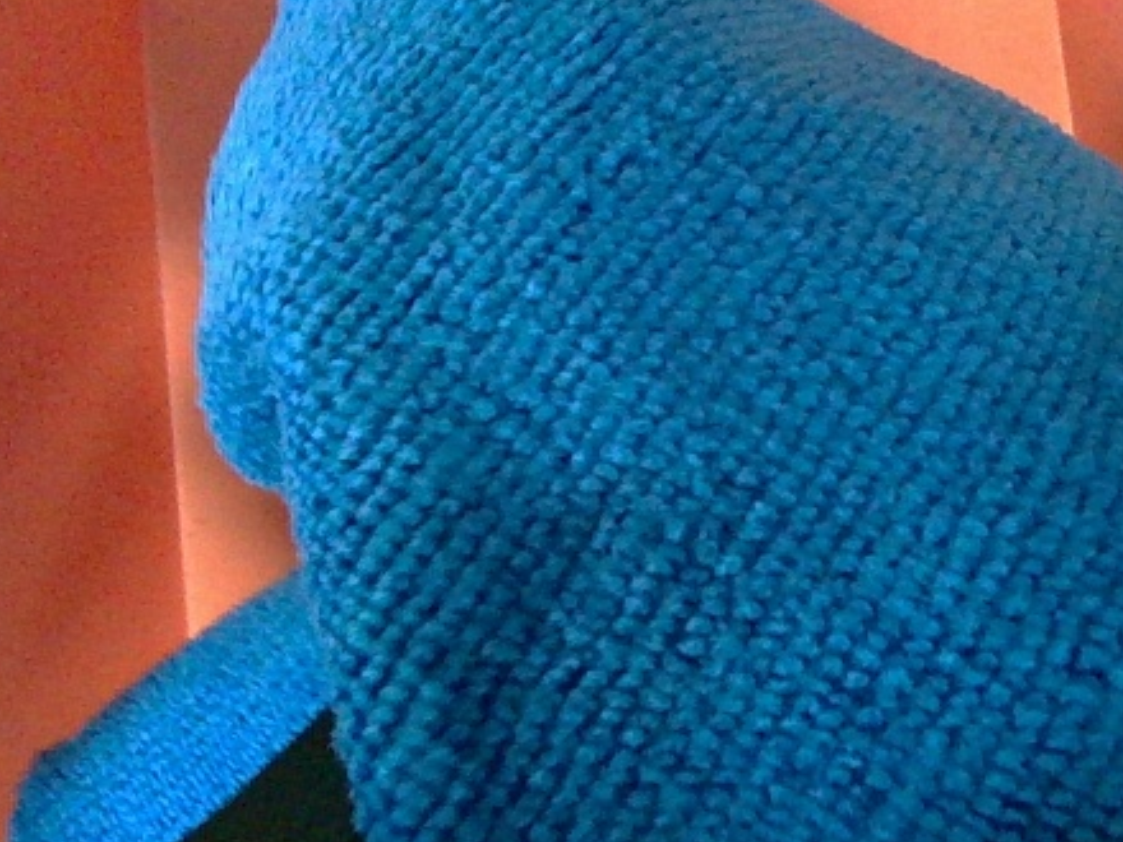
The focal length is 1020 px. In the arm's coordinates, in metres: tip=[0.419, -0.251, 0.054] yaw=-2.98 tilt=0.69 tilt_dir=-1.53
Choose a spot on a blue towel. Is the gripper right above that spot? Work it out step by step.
Blue towel: at (797, 470)
Going straight down, the gripper lands at: (774, 581)
Error right in the picture ≈ -0.004 m
Error up in the picture ≈ 0.010 m
Picture right, in the arm's axes = (cos(yaw), sin(yaw)) = (cos(-2.98), sin(-2.98)) = (-0.987, -0.161)
Picture up, in the arm's axes = (-sin(yaw), cos(yaw)) = (0.161, -0.987)
Move = error right × picture right + error up × picture up = -0.004 × (-0.987, -0.161) + 0.010 × (0.161, -0.987) = (0.006, -0.009) m
Goal = tip + move = (0.419, -0.251) + (0.006, -0.009) = (0.425, -0.260) m
Distance to move = √(0.006² + (-0.009)²) = 0.011 m
Lined up (within 0.02 m)? 0.011 < 0.02, so yes
